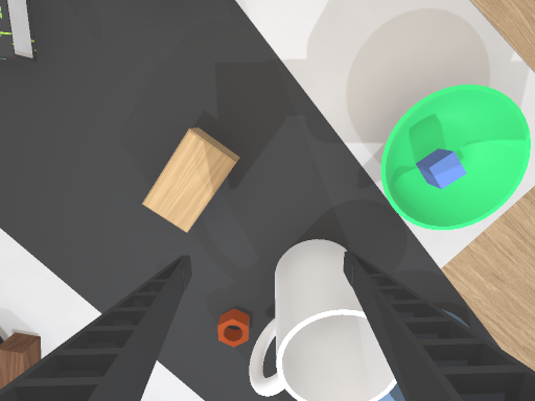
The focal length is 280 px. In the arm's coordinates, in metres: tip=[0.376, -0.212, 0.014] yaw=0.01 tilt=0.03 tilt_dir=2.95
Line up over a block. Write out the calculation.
Block: at (190, 179)
Going straight down, the gripper lands at: (268, 217)
Offset right in the image ≈ -0.052 m
Offset up in the image ≈ 0.038 m
Image right, in the arm's axes = (cos(yaw), sin(yaw)) = (cos(0.01), sin(0.01)) = (1.000, 0.010)
Image up, in the arm's axes = (-sin(yaw), cos(yaw)) = (-0.010, 1.000)
Move = offset right · image right + offset up · image up = -0.052 · (1.000, 0.010) + 0.038 · (-0.010, 1.000) = (-0.052, 0.037) m
Goal = tip + move = (0.376, -0.212) + (-0.052, 0.037) = (0.324, -0.175) m
Length of the move = √((-0.052)² + 0.037²) = 0.064 m
Already lined up (within 0.02 m)? 0.064 ≥ 0.02, so no
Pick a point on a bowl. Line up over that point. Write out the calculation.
Bowl: at (479, 146)
Going straight down, the gripper lands at: (268, 217)
Offset right in the image ≈ 0.151 m
Offset up in the image ≈ 0.053 m
Image right, in the arm's axes = (cos(yaw), sin(yaw)) = (cos(0.01), sin(0.01)) = (1.000, 0.010)
Image up, in the arm's axes = (-sin(yaw), cos(yaw)) = (-0.010, 1.000)
Move = offset right · image right + offset up · image up = 0.151 · (1.000, 0.010) + 0.053 · (-0.010, 1.000) = (0.150, 0.055) m
Goal = tip + move = (0.376, -0.212) + (0.150, 0.055) = (0.526, -0.157) m
Length of the move = √(0.150² + 0.055²) = 0.160 m
Already lined up (within 0.02 m)? 0.160 ≥ 0.02, so no
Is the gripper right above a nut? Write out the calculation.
Nut: at (230, 333)
Going straight down, the gripper lands at: (268, 217)
Offset right in the image ≈ -0.036 m
Offset up in the image ≈ -0.108 m
Image right, in the arm's axes = (cos(yaw), sin(yaw)) = (cos(0.01), sin(0.01)) = (1.000, 0.010)
Image up, in the arm's axes = (-sin(yaw), cos(yaw)) = (-0.010, 1.000)
Move = offset right · image right + offset up · image up = -0.036 · (1.000, 0.010) + (-0.108) · (-0.010, 1.000) = (-0.035, -0.108) m
Goal = tip + move = (0.376, -0.212) + (-0.035, -0.108) = (0.341, -0.320) m
Length of the move = √((-0.035)² + (-0.108)²) = 0.114 m
Lined up (within 0.02 m)? 0.114 ≥ 0.02, so no
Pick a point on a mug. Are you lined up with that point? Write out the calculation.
Mug: at (325, 344)
Going straight down, the gripper lands at: (268, 217)
Offset right in the image ≈ 0.041 m
Offset up in the image ≈ -0.086 m
Image right, in the arm's axes = (cos(yaw), sin(yaw)) = (cos(0.01), sin(0.01)) = (1.000, 0.010)
Image up, in the arm's axes = (-sin(yaw), cos(yaw)) = (-0.010, 1.000)
Move = offset right · image right + offset up · image up = 0.041 · (1.000, 0.010) + (-0.086) · (-0.010, 1.000) = (0.042, -0.086) m
Goal = tip + move = (0.376, -0.212) + (0.042, -0.086) = (0.418, -0.298) m
Length of the move = √(0.042² + (-0.086)²) = 0.096 m
Lined up (within 0.02 m)? 0.096 ≥ 0.02, so no
